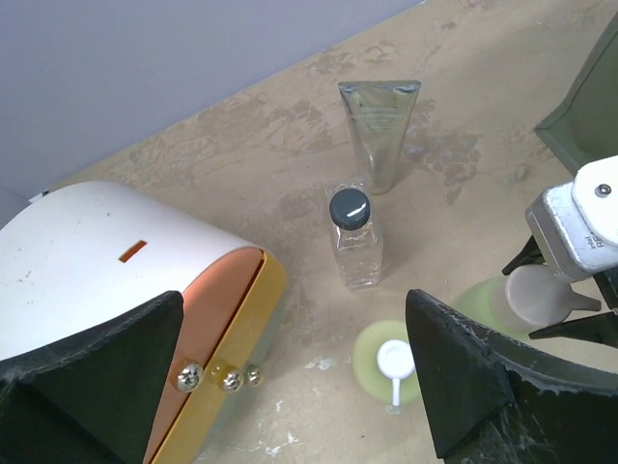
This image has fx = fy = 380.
Prompt: How far away from the viewer does the spot at pixel (426,380) sit? (in m) Digits only.
Response: 0.123

Prompt: Which of the two, the spot at pixel (491,53) or the spot at pixel (279,383), is further from the camera?
Response: spot at pixel (491,53)

Prompt: how much farther is the spot at pixel (266,132) compared to the spot at pixel (179,20)
(in m) Digits only.
Response: 0.095

